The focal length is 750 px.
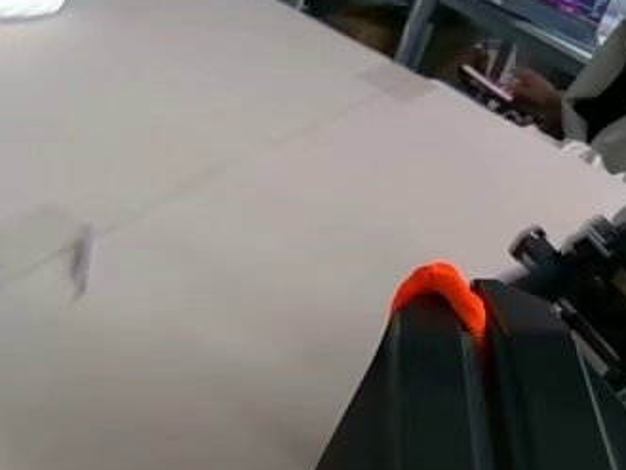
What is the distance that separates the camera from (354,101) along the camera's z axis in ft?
2.10

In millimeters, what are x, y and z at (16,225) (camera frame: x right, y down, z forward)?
(-133, -4, 355)

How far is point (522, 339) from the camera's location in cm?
7.5

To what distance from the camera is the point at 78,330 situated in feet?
1.02

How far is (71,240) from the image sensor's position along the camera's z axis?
35.8cm

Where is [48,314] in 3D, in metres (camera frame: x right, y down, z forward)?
(-0.105, 0.033, 0.313)

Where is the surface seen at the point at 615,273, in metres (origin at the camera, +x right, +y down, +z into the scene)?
(0.086, 0.011, 0.207)

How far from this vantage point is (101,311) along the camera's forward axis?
1.066ft

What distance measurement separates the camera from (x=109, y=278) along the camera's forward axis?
1.128 ft

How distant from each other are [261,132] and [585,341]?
0.35 metres

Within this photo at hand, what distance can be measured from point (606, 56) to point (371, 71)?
0.50 meters

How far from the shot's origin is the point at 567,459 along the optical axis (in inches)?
2.39

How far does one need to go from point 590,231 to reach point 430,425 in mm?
174

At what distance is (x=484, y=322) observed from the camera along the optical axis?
0.260 ft

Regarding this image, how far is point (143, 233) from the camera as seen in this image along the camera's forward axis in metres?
0.38
